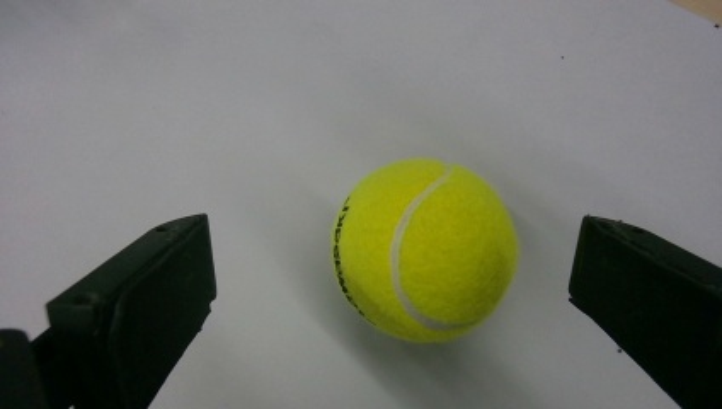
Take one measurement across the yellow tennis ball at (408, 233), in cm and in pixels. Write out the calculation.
True size ≈ 6.0 cm
Edges: (358, 183), (488, 313)
Apparent size = √((488 − 358)² + (313 − 183)²) = 184 px
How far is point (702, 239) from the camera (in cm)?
16.7
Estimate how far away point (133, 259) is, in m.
0.067
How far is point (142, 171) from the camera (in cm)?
19.6
